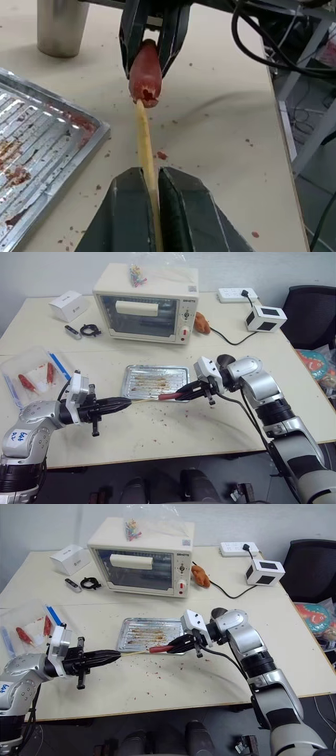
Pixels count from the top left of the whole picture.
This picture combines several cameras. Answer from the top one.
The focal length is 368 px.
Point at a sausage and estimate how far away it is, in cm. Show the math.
Pixel: (144, 76)
Edge pixels: (129, 73), (161, 73)
Size in pixels = 161 − 129 = 32 px
Actual size ≈ 1.6 cm
Depth = focal length × actual size / size in pixels = 368 × 1.6 / 32 = 18.4 cm
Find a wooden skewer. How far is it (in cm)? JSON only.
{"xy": [146, 151], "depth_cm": 12.9}
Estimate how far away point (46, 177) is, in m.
0.241
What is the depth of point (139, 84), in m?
0.176
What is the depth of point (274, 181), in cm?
28.8
